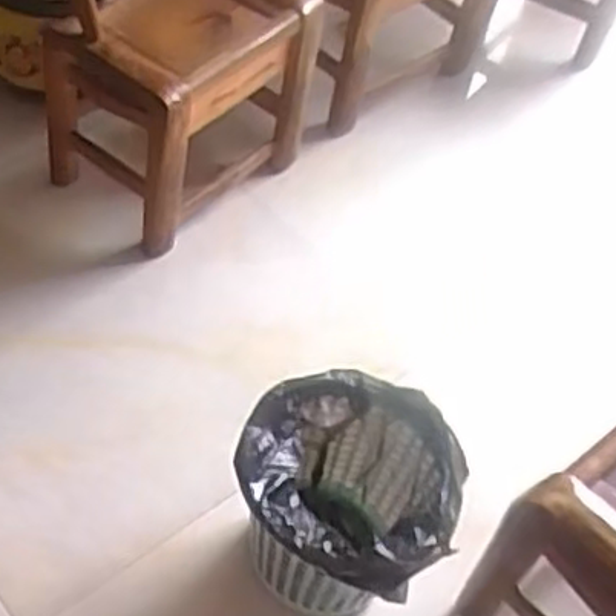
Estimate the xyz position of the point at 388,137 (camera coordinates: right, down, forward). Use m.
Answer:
(0.141, -0.313, 1.797)

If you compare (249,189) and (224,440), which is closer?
(224,440)

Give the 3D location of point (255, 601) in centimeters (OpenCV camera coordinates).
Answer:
(-7.1, 37.8, 125.4)

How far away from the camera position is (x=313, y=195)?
1.698m

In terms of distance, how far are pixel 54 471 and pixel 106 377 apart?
0.596 ft

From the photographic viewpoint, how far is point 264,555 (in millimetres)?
1254

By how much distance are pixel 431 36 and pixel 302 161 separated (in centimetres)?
33.6

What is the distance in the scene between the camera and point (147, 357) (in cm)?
147.8

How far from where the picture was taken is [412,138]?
1859mm

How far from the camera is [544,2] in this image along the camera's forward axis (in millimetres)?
2044

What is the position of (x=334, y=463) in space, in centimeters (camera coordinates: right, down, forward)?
(3.1, 20.5, 130.2)

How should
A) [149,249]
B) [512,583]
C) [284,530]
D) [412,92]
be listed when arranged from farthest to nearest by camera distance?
[412,92] > [149,249] > [512,583] > [284,530]

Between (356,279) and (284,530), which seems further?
(356,279)

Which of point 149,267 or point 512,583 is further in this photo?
point 149,267

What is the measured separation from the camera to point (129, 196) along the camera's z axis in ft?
5.265

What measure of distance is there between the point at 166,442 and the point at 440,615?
0.419 m

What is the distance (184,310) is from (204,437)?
0.267 metres

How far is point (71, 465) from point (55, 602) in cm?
18.8

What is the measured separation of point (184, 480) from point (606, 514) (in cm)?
53.8

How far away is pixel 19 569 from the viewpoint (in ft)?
4.109

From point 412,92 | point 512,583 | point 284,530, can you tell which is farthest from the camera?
point 412,92

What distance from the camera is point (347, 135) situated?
176.6cm

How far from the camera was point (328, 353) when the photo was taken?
1536 millimetres
